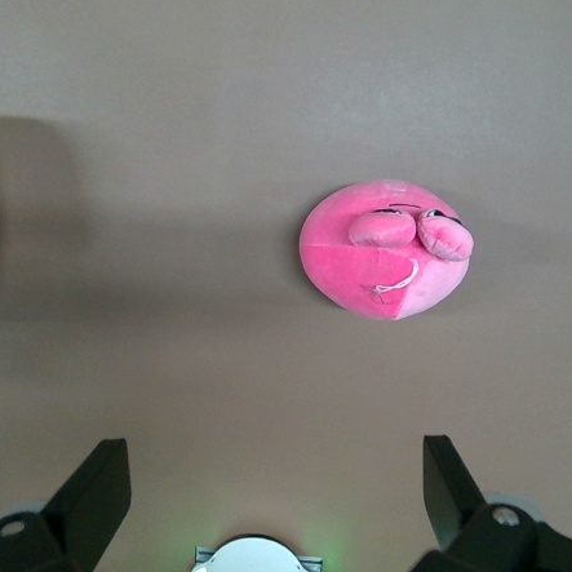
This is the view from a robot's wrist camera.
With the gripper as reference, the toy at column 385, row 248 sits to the right.
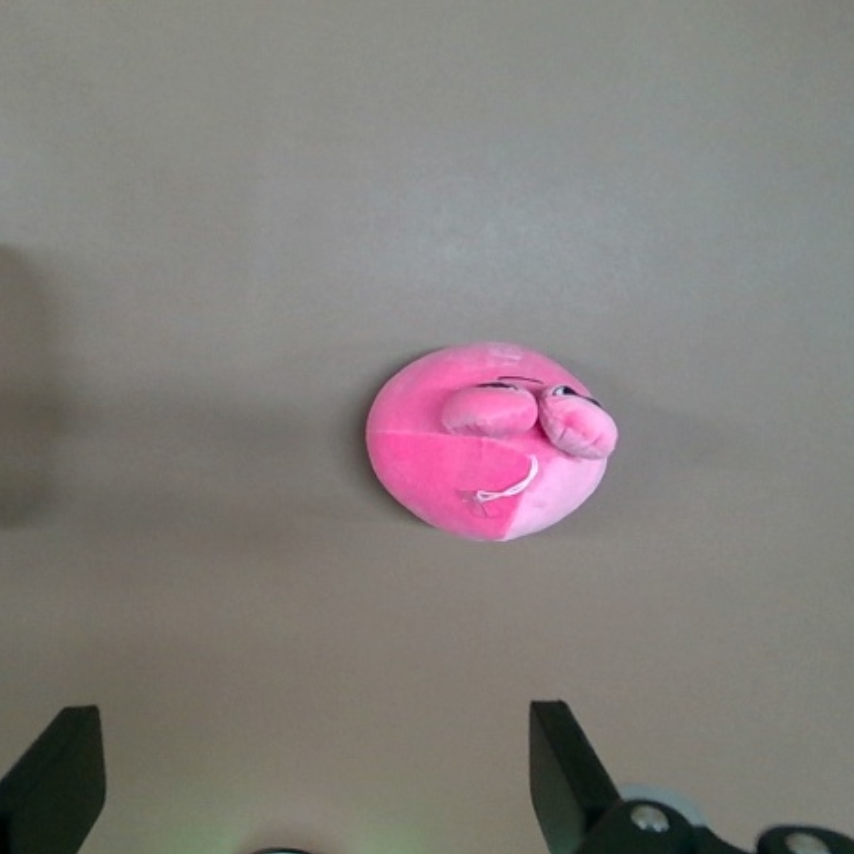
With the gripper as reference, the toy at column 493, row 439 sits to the right.
